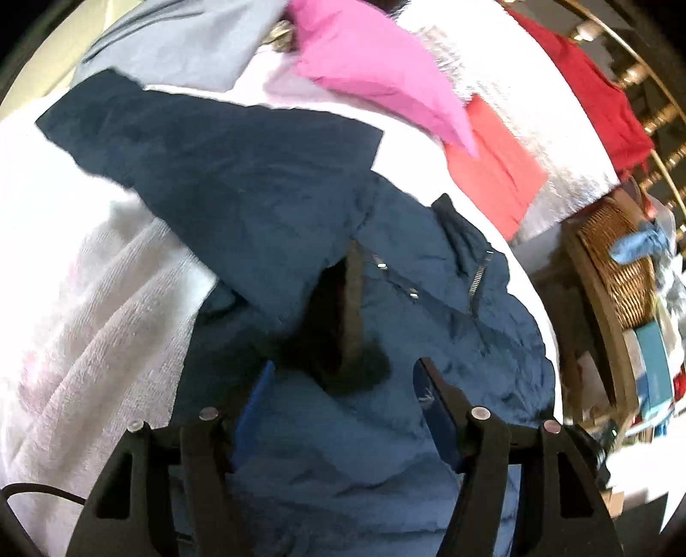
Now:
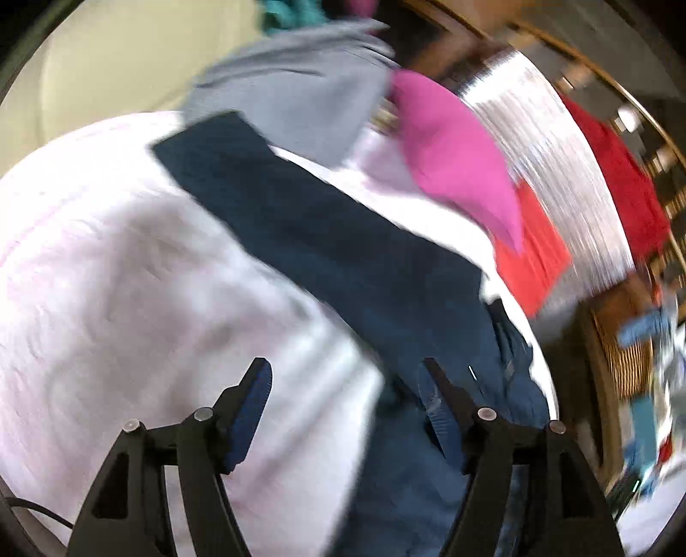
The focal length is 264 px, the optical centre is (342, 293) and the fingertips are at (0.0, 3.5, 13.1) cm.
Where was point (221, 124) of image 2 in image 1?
[93, 82]
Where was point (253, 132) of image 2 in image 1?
[126, 79]
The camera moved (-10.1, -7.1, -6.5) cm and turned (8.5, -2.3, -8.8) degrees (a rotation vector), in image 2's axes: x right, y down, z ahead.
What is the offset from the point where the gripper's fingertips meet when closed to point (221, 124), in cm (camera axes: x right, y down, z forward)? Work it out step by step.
Match in image 1: (93, 82)
Lens distortion: too large to triangulate
Depth by eye ≈ 21.7 cm
Right of the camera ≈ -12.8 cm
Down from the camera ≈ -18.0 cm
Offset = (right, down, depth) - fingertips = (-12.8, -18.0, 21.7) - (0.0, 3.5, 13.1) = (-12.8, -21.5, 8.6) cm
Would the fingertips close on that exact spot? no
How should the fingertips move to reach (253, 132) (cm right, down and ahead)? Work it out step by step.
Match in image 1: (126, 79)
Lens distortion: too large to triangulate
Depth by eye ≈ 24.1 cm
Right of the camera ≈ -9.9 cm
Down from the camera ≈ -18.0 cm
Offset = (right, down, depth) - fingertips = (-9.9, -18.0, 24.1) - (0.0, 3.5, 13.1) = (-9.9, -21.5, 11.0) cm
Would the fingertips close on that exact spot? no
